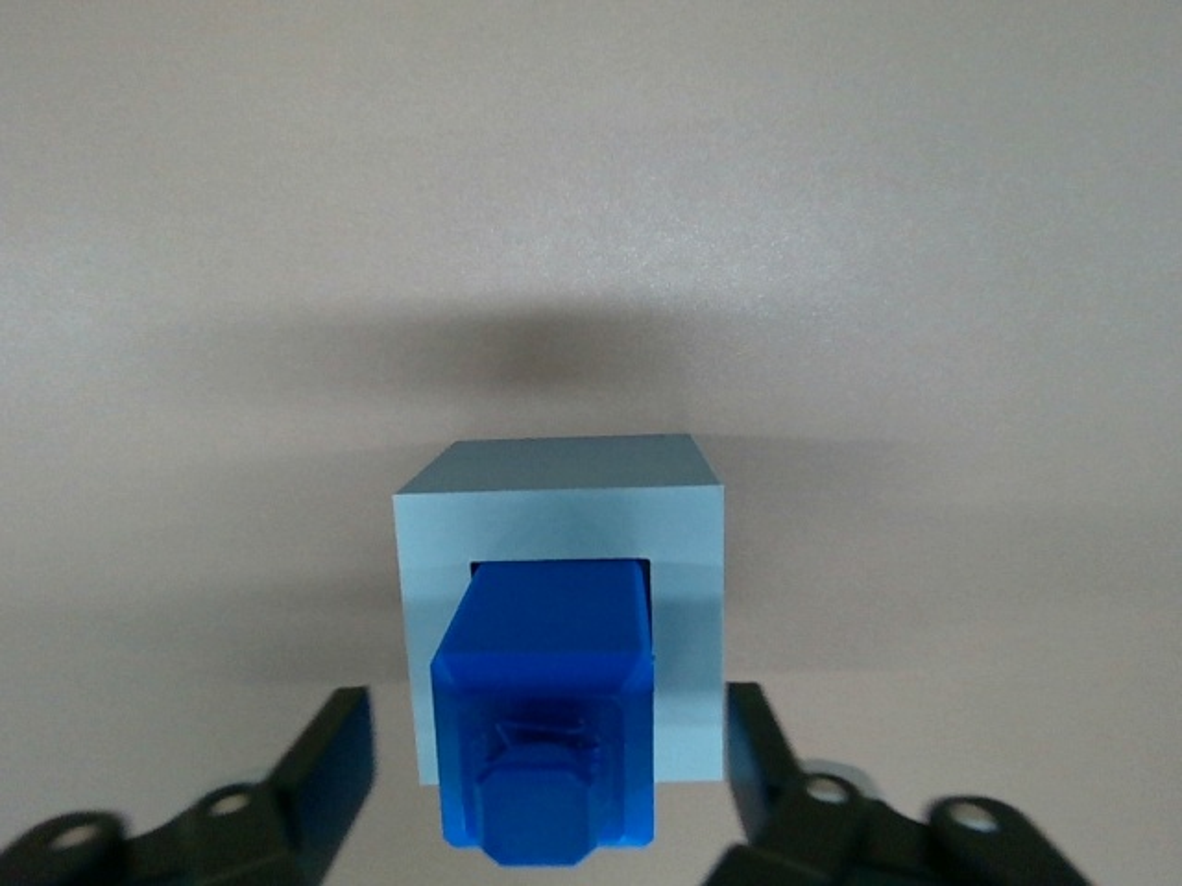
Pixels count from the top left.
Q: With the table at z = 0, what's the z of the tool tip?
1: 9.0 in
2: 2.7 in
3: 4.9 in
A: 3: 4.9 in
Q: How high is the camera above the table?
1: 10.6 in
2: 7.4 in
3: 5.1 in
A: 1: 10.6 in
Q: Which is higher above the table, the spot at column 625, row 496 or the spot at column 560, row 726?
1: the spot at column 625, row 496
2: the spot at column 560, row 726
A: 2: the spot at column 560, row 726
